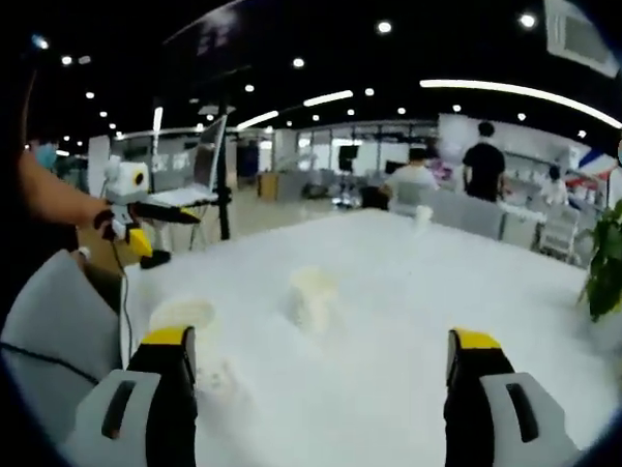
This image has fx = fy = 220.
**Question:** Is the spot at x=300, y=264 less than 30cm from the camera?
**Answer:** No.

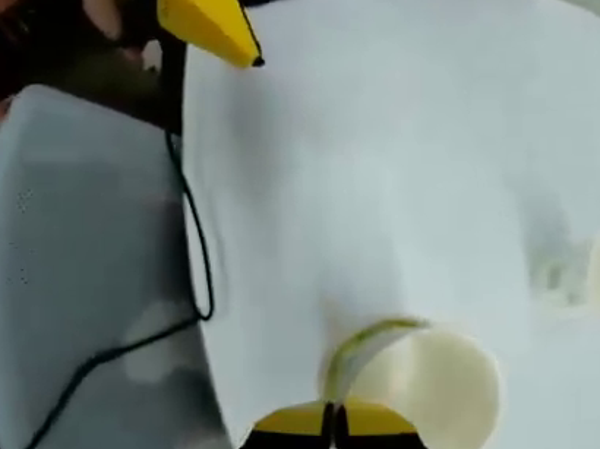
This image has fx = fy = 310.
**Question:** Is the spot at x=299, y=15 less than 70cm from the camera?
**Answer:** Yes.

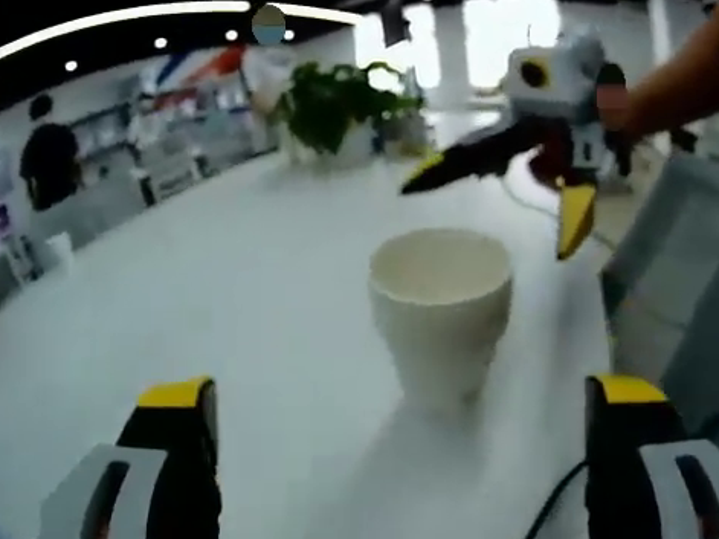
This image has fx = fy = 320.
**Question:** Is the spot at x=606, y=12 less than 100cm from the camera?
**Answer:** No.

